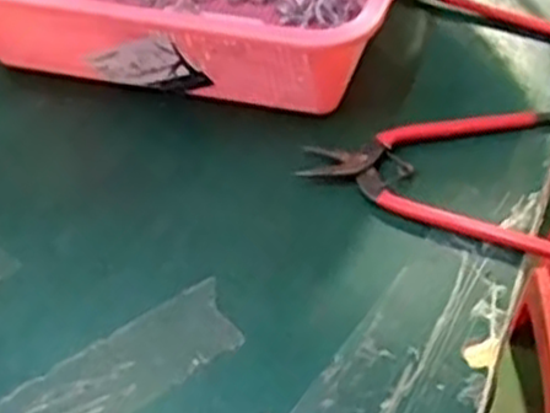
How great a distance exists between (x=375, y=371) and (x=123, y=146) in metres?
0.204

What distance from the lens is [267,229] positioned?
458mm

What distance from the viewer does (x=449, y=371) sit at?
387 millimetres

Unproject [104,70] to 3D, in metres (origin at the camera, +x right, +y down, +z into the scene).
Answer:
(-0.096, -0.077, 0.536)

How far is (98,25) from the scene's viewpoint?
1.640 ft

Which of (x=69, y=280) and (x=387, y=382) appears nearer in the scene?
(x=387, y=382)

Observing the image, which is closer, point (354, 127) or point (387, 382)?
point (387, 382)

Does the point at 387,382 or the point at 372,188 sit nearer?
the point at 387,382

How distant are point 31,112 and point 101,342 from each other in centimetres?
17.2

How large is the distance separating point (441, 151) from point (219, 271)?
0.465 feet

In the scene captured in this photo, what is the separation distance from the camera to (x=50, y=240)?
1.522ft

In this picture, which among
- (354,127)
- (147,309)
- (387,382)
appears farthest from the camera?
(354,127)

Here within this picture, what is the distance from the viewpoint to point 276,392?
0.385 meters

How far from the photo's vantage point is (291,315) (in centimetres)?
41.7

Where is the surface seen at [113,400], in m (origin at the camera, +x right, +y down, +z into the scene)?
(-0.068, 0.084, 0.392)

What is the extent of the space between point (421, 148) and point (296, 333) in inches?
5.53

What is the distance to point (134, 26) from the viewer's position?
0.489 meters

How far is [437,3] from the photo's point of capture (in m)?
0.593

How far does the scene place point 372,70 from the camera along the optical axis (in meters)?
0.554

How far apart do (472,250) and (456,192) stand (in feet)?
0.145

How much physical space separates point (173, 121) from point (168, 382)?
178 mm

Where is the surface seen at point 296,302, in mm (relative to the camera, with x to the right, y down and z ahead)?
(11, 46, 422)

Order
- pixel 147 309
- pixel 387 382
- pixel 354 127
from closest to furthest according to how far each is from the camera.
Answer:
pixel 387 382, pixel 147 309, pixel 354 127
